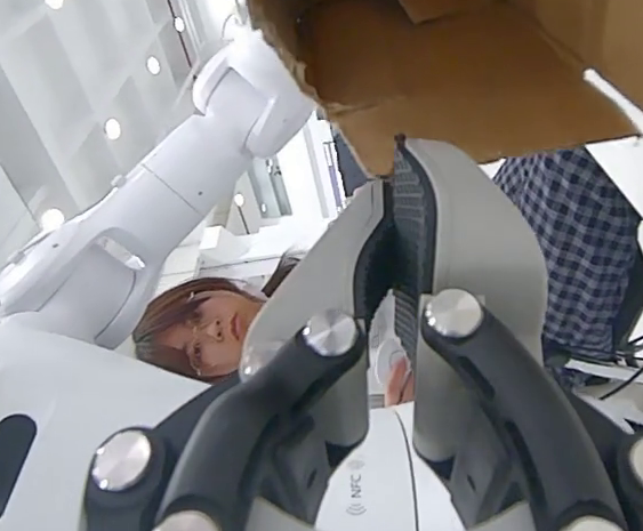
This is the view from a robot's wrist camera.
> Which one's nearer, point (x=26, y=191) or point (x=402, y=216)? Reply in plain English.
That's point (x=402, y=216).
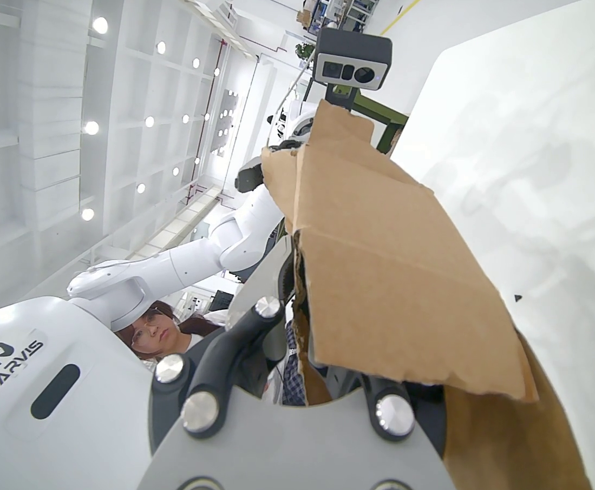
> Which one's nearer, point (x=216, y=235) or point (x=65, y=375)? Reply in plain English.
That's point (x=65, y=375).
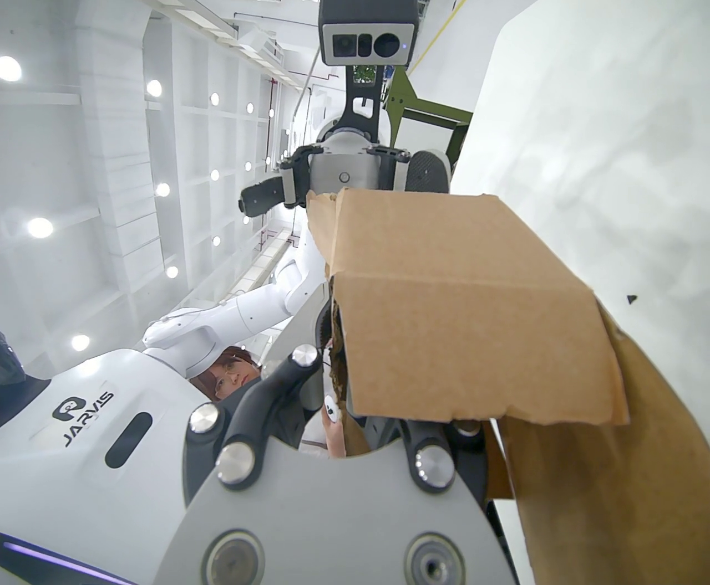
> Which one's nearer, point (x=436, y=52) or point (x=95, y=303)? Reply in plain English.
That's point (x=436, y=52).
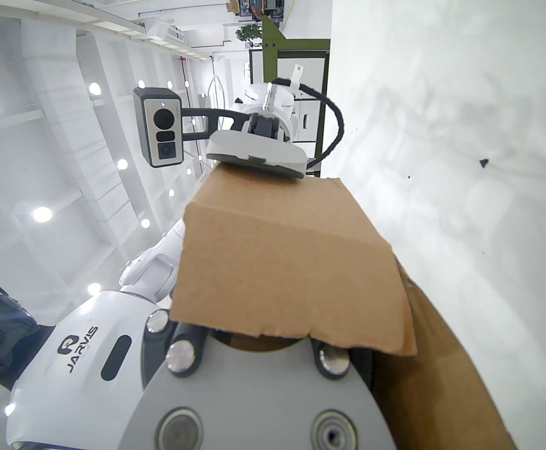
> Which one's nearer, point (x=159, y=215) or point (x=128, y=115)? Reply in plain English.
That's point (x=128, y=115).
